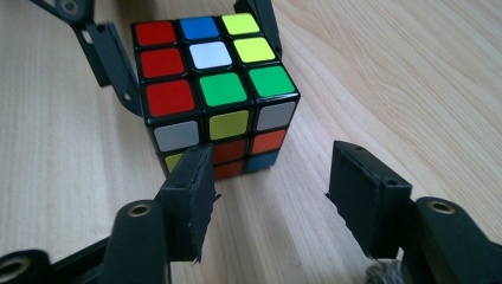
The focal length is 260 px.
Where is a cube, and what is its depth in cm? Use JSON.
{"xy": [220, 94], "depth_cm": 8.0}
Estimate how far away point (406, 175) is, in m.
0.15
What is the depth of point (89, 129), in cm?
14.3
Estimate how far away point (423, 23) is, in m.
0.24
